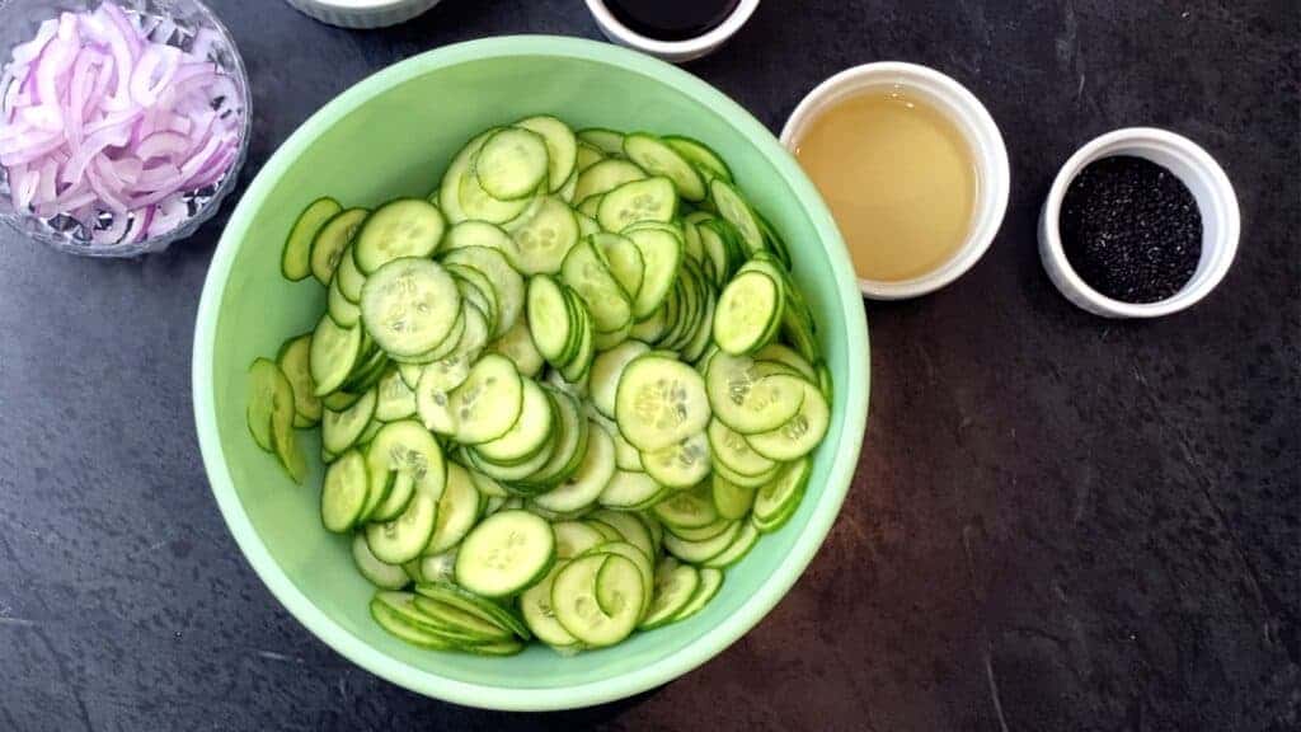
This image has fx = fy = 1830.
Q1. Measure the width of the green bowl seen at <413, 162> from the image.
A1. Around 24.3 centimetres

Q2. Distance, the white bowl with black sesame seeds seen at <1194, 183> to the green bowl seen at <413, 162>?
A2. Around 33.1 centimetres

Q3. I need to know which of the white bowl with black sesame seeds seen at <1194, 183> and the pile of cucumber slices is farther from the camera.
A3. The white bowl with black sesame seeds

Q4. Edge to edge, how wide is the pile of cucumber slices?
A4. Around 19.5 centimetres

